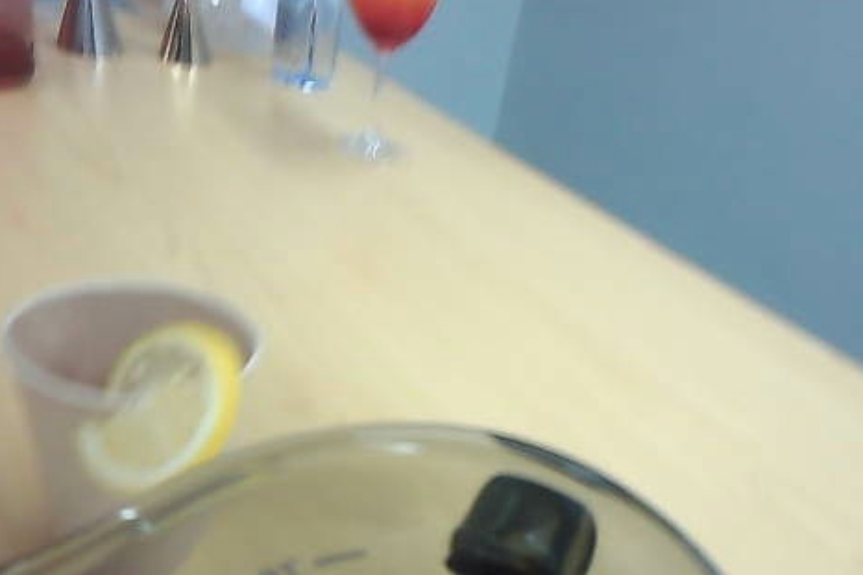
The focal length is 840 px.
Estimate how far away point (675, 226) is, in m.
1.956
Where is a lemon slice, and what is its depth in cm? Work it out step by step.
Location: (176, 378)
Endpoints: (121, 491), (211, 327)
Span in the image = sqrt((211 - 121)**2 + (491 - 327)**2) = 187 px
Physical span ~ 5.3 cm
Distance from the camera = focal length * physical span / span in the image = 840 * 5.3 / 187 = 23.8 cm
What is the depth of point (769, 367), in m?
0.556
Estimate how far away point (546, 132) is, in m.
2.324
